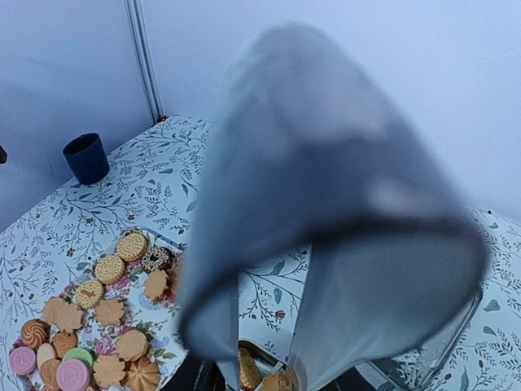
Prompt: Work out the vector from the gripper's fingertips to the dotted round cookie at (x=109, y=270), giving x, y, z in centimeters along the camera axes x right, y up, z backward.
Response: (-21.6, -5.6, -24.7)

